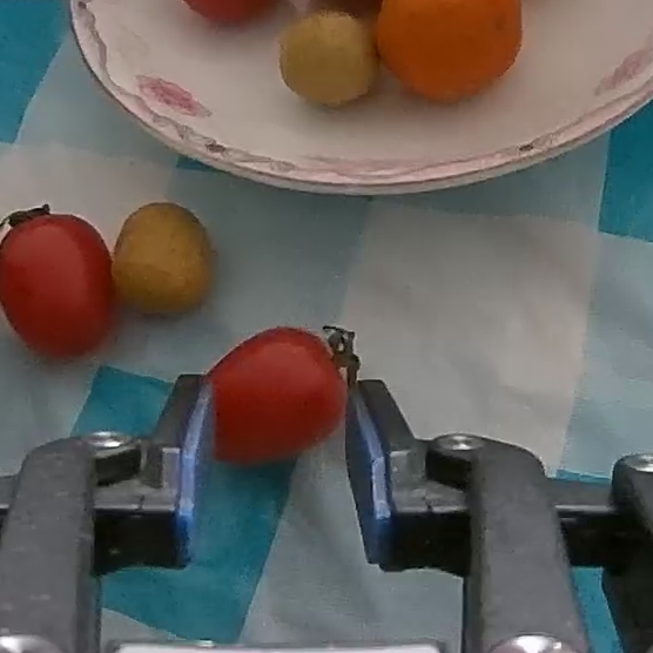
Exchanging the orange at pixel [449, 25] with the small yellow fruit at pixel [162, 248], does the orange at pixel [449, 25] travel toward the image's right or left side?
Left
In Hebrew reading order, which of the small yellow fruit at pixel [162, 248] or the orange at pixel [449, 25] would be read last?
The small yellow fruit
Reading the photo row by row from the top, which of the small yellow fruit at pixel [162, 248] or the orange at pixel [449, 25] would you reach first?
The orange
